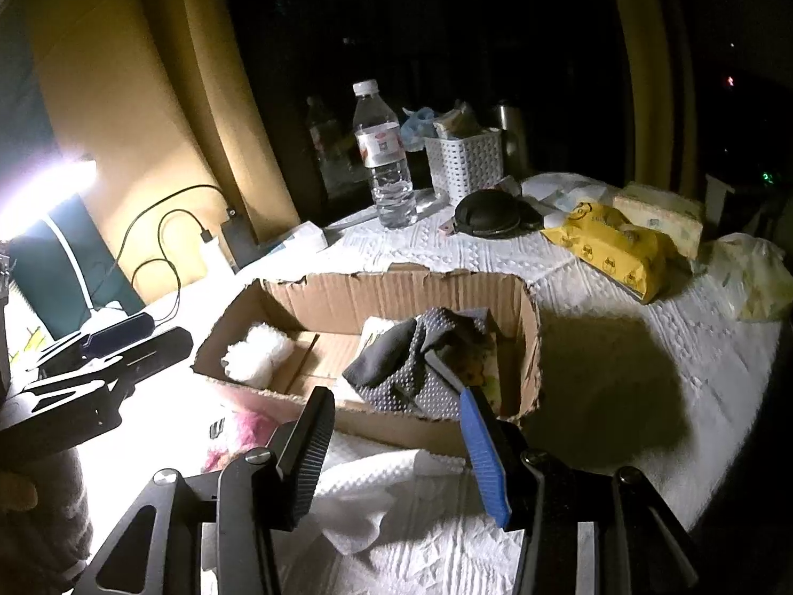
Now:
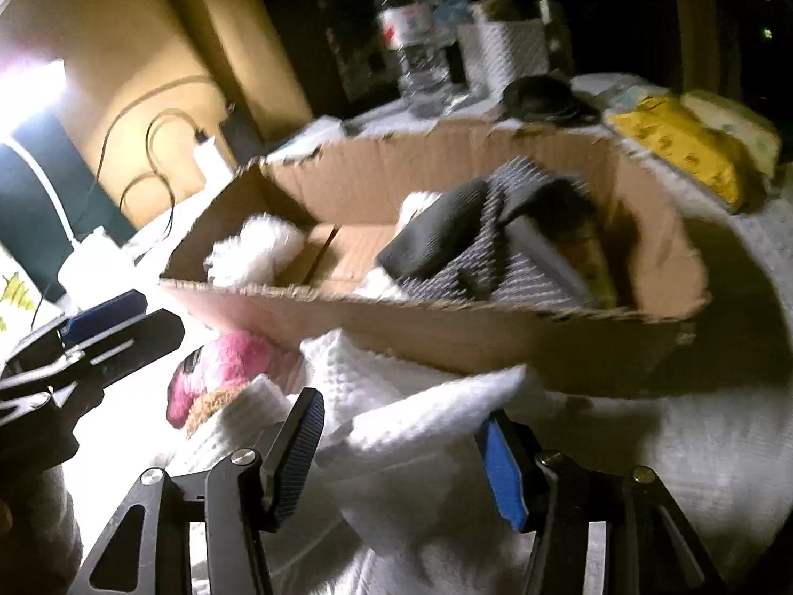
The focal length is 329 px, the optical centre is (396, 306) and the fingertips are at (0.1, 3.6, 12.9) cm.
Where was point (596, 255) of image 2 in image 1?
[491, 367]
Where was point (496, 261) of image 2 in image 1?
[415, 378]
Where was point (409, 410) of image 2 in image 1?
[364, 466]
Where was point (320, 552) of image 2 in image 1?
[305, 556]
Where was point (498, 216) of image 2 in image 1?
[420, 348]
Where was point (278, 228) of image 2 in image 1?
[275, 336]
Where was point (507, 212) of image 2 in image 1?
[424, 346]
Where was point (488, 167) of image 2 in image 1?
[424, 301]
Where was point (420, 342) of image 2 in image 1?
[368, 428]
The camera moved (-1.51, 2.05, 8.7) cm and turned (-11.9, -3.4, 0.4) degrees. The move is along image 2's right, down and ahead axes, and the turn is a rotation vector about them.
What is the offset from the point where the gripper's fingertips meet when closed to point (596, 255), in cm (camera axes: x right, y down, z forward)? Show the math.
In image 1: (491, 367)
Lens distortion: too large to triangulate
Depth ~ 13.6 cm
Right of the camera ~ 9.6 cm
Down from the camera ~ -2.5 cm
Offset = (right, down, depth) - fingertips = (9.6, -2.5, 13.6) - (0.1, 3.6, 12.9) = (9.5, -6.1, 0.7) cm
Between the fingers? no
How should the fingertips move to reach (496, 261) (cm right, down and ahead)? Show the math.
In image 1: (415, 378)
Lens distortion: small
Without the rotation = (415, 378) rotated by (11.9, 3.4, -0.4) degrees = (434, 309)
Disparity in x = 434 - 496 = -62 px
Pixels from centre = 434 - 396 = 38 px
Depth = (focal length * move right - pixels from centre * move ahead) / disparity = (329 * (-1.51) - 38 * 8.7) / (-62) = (-496.79 - 330.6) / (-62) = -827.39 / (-62) = 13.3 cm
Right of the camera = (x - centre x) * depth / focal length = (496 - 396) * 13.3 / 329 = 4.0 cm
Down from the camera = (y - centre y) * depth / focal length = (261 - 306) * 13.3 / 329 = -1.8 cm
Offset = (right, down, depth) - fingertips = (4.0, -1.8, 13.3) - (0.1, 3.6, 12.9) = (3.9, -5.4, 0.4) cm
Between the fingers? no
